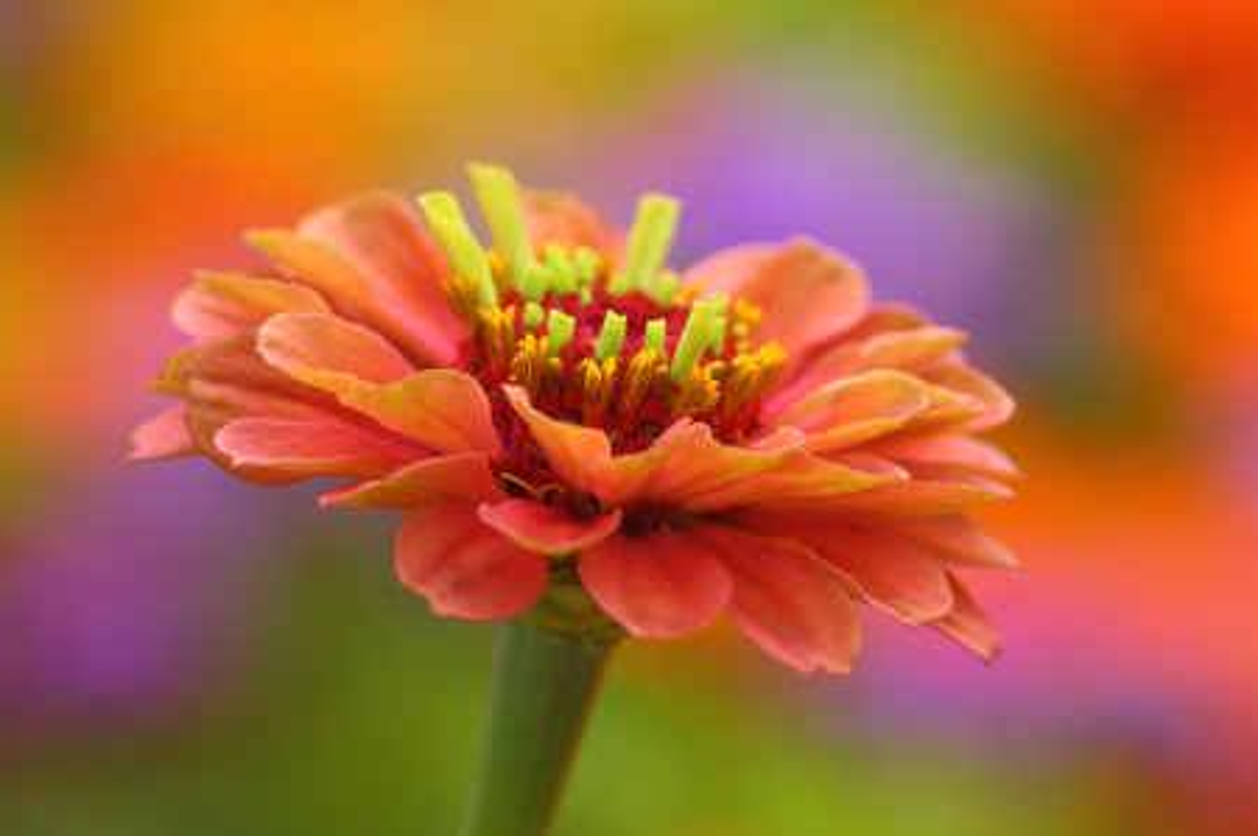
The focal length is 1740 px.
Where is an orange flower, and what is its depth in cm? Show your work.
Position in the image: (602, 418)
Opposite edges: (174, 317), (1005, 493)
Span in pixels = sqrt((1005 - 174)^2 + (493 - 317)^2) = 849 px
Physical span: about 5.9 cm
Distance from the camera = focal length * physical span / span in pixels = 1740 * 5.9 / 849 = 12.1 cm
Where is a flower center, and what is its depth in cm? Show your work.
Position in the image: (594, 334)
Opposite edges: (420, 202), (758, 412)
Span in pixels = sqrt((758 - 420)^2 + (412 - 202)^2) = 398 px
Physical span: about 3.0 cm
Distance from the camera = focal length * physical span / span in pixels = 1740 * 3.0 / 398 = 13.1 cm
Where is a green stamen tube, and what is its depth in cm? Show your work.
Position in the image: (504, 216)
Opposite edges: (485, 166), (521, 286)
Span in pixels = sqrt((521 - 485)^2 + (286 - 166)^2) = 125 px
Physical span: about 1.0 cm
Distance from the camera = focal length * physical span / span in pixels = 1740 * 1.0 / 125 = 13.9 cm
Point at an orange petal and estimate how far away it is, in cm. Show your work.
Position in the image: (907, 496)
Opposite edges: (758, 507), (1010, 490)
Span in pixels = sqrt((1010 - 758)^2 + (507 - 490)^2) = 253 px
Physical span: about 1.7 cm
Distance from the camera = focal length * physical span / span in pixels = 1740 * 1.7 / 253 = 11.7 cm
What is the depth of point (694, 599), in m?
0.109
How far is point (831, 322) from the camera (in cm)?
14.6
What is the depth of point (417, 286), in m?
0.142
